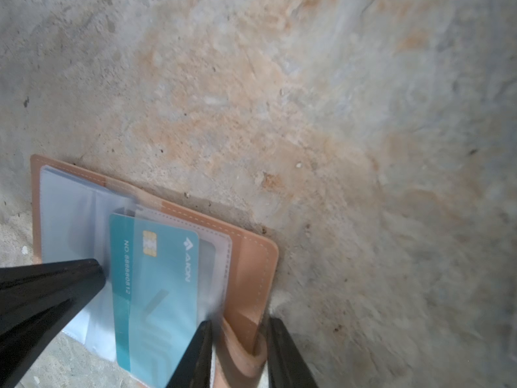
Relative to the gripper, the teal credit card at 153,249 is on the left.
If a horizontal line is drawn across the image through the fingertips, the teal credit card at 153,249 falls above it.
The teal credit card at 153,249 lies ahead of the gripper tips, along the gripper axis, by 2.7 cm.
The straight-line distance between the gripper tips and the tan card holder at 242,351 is 0.9 cm.
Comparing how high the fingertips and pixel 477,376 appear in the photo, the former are higher.
